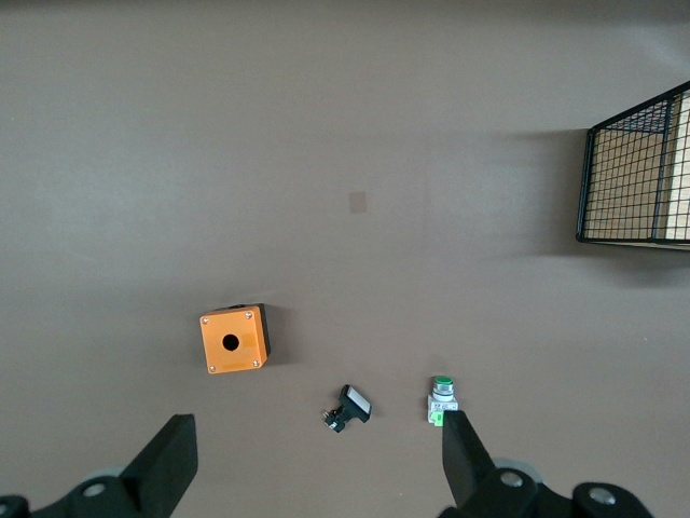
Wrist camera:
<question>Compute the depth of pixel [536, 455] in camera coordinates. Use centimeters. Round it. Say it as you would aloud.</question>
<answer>sixty-one centimetres</answer>
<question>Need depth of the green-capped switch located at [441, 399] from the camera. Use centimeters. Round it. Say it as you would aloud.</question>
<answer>fifty-eight centimetres</answer>
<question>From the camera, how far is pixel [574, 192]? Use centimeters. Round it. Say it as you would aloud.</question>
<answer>fifty-eight centimetres</answer>
